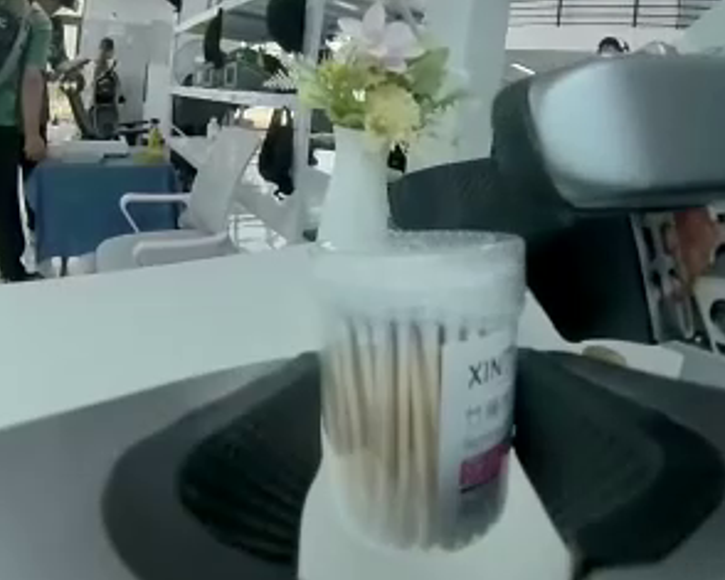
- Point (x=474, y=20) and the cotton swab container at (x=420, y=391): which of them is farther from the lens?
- point (x=474, y=20)
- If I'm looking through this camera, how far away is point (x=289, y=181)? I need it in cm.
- 111.7 centimetres
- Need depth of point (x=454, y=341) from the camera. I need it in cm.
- 8.0 centimetres
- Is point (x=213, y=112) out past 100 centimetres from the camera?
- yes
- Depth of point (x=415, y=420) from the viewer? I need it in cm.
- 8.7 centimetres
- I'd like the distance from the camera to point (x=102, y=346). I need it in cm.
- 38.7 centimetres
